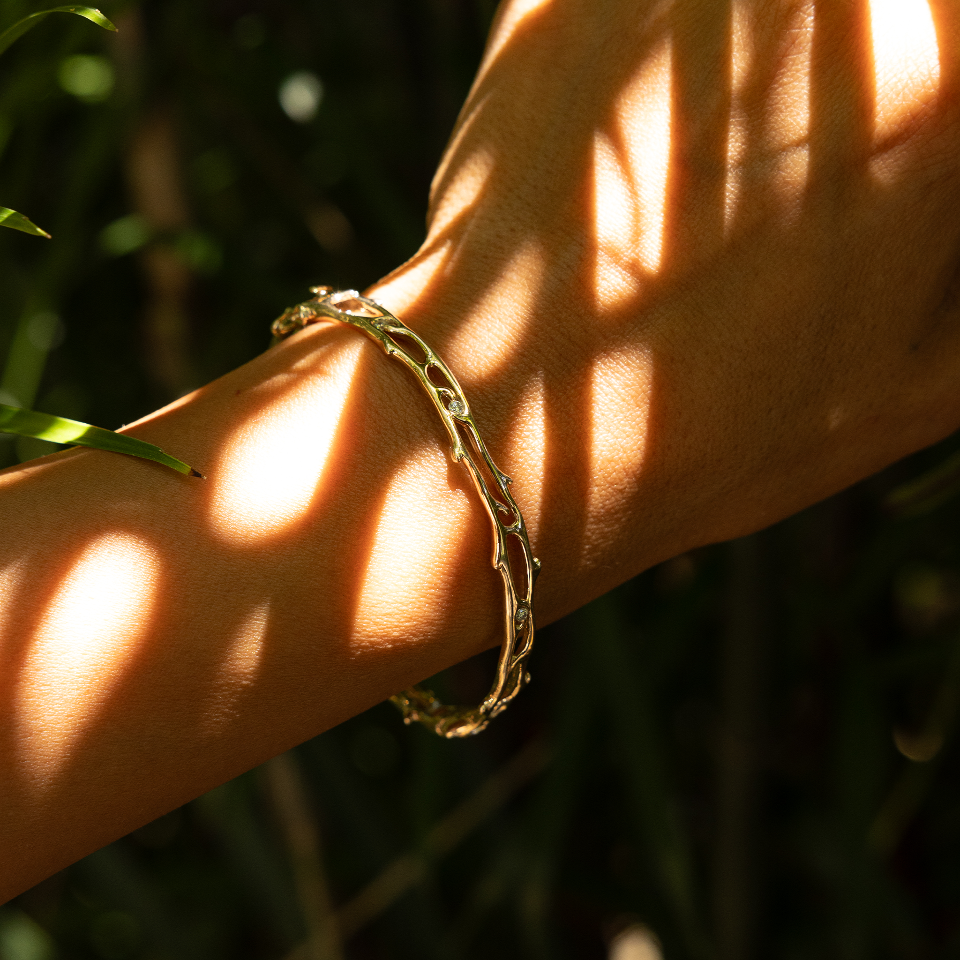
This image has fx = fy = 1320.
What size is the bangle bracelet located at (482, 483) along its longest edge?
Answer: 60 millimetres
